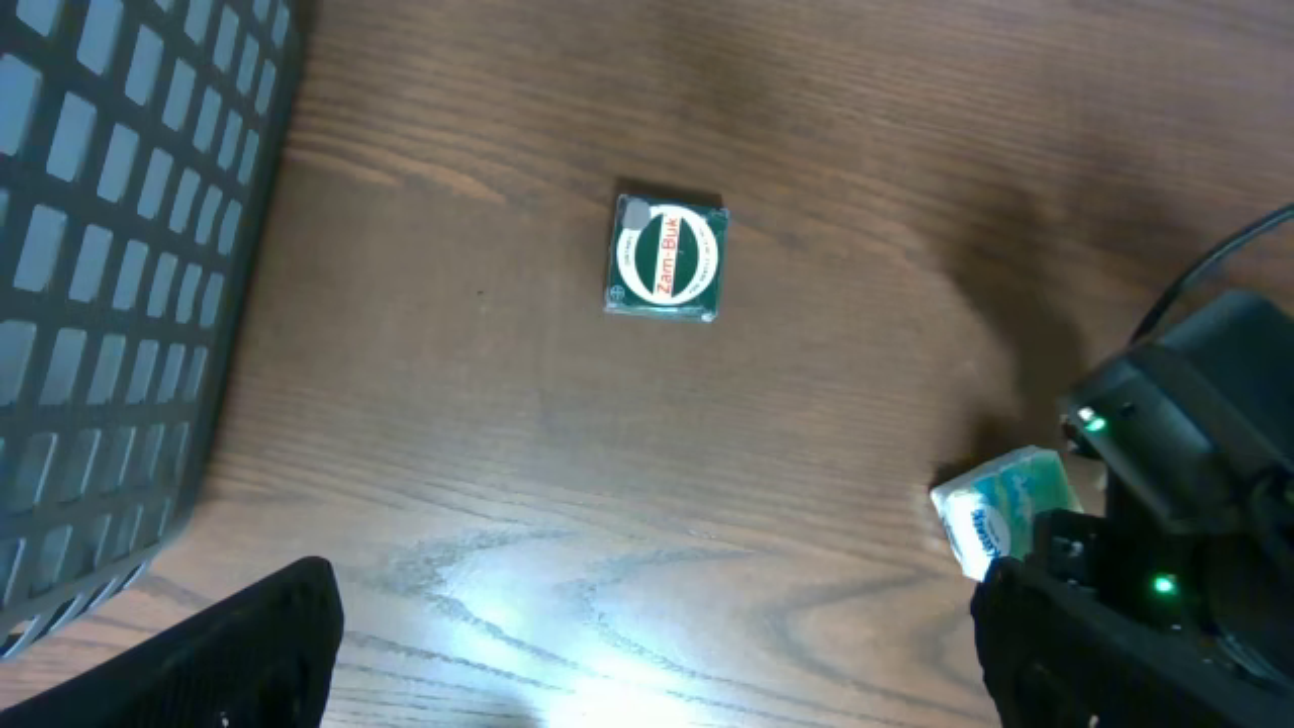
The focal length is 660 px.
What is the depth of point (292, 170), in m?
0.37
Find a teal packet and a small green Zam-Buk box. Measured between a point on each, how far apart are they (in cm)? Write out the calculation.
Teal packet: pixel (991, 502), depth ≈ 36.1 cm
Small green Zam-Buk box: pixel (672, 233), depth ≈ 36.2 cm
Offset in the image plane ≈ 23.1 cm
Depth offset = 36.2 − 36.1 = 0.1 cm
Distance = √(offset in the image plane² + depth offset²) = √(23.1² + 0.1²) = 23.1 cm
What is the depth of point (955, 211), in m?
0.41
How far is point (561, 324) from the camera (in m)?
0.38
